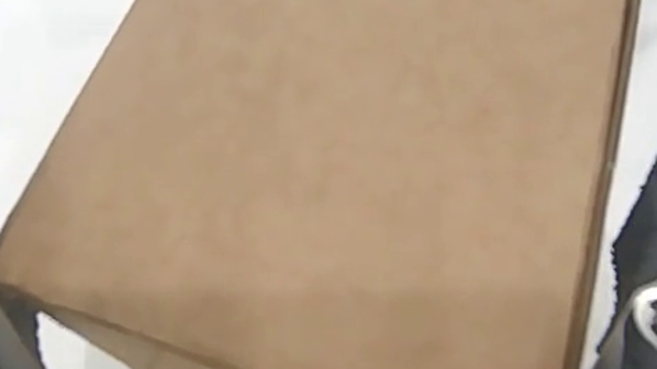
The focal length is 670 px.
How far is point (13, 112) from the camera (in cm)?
20.5
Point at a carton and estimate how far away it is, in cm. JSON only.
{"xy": [329, 167], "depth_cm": 10.1}
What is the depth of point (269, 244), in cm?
9.5
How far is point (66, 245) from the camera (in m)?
0.10
